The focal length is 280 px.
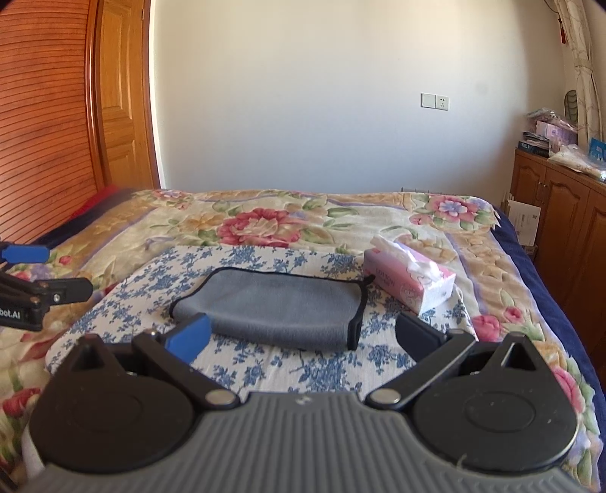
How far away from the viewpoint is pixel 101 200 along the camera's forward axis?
88.6cm

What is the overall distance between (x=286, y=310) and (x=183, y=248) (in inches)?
15.03

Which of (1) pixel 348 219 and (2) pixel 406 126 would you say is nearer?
(1) pixel 348 219

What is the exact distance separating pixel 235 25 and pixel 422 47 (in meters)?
1.197

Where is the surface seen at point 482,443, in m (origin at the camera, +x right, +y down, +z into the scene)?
(0.034, 0.037, 0.035)

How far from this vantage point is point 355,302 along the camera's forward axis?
0.455 metres

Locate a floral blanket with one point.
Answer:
(265, 224)

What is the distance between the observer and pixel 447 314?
428 mm

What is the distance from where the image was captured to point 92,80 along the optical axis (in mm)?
721

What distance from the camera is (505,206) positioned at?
1403 mm

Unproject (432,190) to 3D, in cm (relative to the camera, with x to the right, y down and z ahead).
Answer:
(81.7, -36.6, 163.8)

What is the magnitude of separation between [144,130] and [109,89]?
46.7cm

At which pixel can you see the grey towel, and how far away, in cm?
(277, 307), 45.1 cm

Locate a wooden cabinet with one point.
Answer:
[561,212]

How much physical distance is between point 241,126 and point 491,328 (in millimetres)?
1781

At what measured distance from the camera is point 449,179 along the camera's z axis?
1.578 metres

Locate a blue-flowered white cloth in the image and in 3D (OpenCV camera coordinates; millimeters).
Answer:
(159,281), at (-309, 70, 540)

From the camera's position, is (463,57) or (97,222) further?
(463,57)

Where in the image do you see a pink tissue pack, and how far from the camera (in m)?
(407,279), 0.437 m

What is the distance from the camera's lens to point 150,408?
4.7 centimetres

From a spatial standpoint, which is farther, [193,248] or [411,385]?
[193,248]

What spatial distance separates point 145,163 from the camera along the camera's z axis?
1.785m
